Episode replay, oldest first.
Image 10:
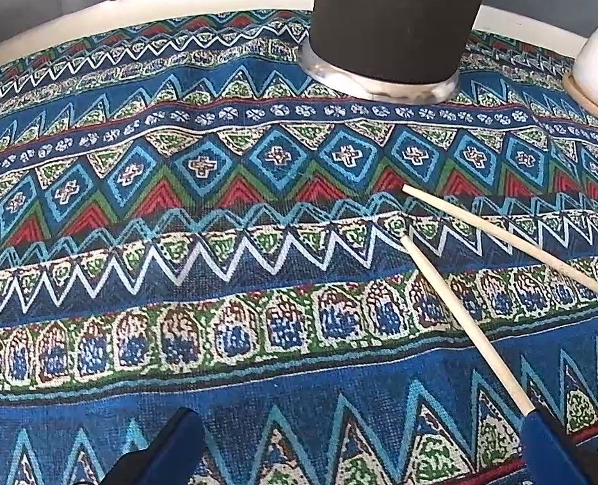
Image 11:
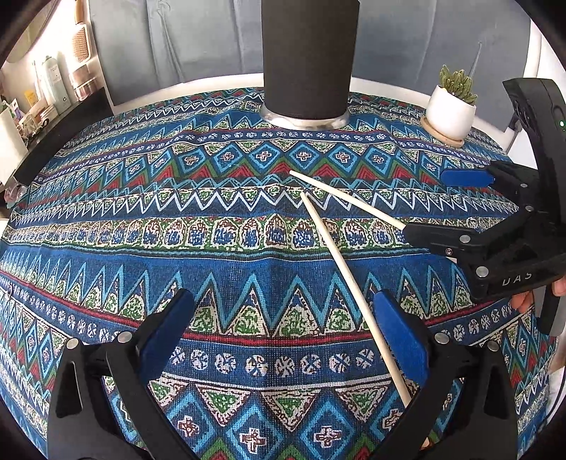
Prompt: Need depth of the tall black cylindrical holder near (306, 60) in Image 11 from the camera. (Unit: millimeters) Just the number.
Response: 165

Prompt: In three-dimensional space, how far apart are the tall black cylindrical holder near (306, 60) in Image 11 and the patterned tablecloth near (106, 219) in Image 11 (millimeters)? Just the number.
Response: 241

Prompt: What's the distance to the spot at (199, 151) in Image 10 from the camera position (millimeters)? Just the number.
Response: 195

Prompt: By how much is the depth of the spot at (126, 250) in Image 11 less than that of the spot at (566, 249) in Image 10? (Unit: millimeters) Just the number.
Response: 34

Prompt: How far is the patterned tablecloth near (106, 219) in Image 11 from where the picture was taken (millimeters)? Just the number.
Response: 149

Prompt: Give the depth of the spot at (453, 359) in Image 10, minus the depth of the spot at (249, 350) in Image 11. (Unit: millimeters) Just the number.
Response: 31

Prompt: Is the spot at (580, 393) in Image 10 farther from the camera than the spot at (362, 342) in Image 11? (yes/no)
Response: yes

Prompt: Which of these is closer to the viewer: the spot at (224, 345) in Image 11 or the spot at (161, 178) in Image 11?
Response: spot at (224, 345) in Image 11

